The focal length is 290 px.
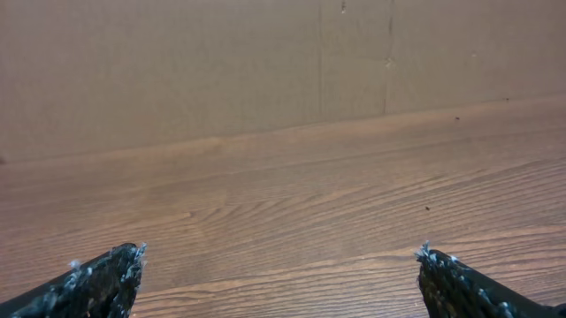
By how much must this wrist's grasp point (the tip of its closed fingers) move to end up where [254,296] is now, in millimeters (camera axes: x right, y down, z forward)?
(-28, 98, 181)

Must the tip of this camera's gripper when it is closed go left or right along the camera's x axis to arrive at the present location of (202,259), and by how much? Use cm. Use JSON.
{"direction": "left", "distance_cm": 9.0}

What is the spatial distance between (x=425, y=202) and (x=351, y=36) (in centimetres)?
35.8

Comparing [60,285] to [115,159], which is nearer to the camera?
[60,285]

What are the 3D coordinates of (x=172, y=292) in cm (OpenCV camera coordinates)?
(-11.1, 13.4, 28.6)

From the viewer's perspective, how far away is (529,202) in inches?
14.11

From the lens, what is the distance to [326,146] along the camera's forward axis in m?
0.534

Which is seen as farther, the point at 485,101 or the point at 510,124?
the point at 485,101

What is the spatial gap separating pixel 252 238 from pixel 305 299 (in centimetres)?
10.1

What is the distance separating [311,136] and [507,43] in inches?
18.67

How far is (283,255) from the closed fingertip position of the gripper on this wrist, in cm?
23.3

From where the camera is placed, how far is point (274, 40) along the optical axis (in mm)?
548

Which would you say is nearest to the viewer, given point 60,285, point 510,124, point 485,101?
point 60,285

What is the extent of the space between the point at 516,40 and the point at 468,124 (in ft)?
0.787

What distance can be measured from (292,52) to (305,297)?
0.448m

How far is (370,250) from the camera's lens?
0.313 metres

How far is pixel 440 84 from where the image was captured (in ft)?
2.089

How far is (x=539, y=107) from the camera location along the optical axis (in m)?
0.613

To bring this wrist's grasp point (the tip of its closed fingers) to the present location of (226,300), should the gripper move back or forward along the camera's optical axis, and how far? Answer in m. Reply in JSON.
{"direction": "forward", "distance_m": 0.179}

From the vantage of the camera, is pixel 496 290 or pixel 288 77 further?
pixel 288 77

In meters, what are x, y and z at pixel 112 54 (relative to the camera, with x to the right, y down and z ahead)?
(-0.313, -0.193, 0.522)

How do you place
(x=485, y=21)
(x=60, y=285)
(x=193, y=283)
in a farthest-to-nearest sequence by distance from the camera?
(x=485, y=21) → (x=193, y=283) → (x=60, y=285)

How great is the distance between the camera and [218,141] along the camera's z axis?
592 millimetres

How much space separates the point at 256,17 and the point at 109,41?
10.53 inches

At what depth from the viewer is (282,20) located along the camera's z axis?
0.534 meters

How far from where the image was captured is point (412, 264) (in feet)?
0.960

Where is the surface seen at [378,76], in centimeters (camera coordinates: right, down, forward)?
(20.2, -17.6, 60.8)
